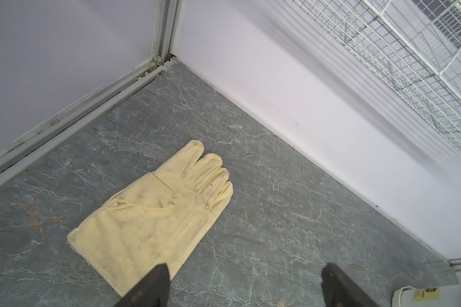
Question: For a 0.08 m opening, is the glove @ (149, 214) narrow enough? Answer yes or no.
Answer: no

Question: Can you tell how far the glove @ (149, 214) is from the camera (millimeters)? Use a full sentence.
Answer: The glove @ (149, 214) appears at a camera distance of 288 mm.

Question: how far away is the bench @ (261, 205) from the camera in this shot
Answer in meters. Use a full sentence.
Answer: In this image, the depth of the bench @ (261, 205) is roughly 0.402 m.

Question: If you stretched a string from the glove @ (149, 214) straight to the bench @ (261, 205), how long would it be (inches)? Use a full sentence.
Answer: Measured in 3D, the distance from the glove @ (149, 214) to the bench @ (261, 205) is 8.4 in.

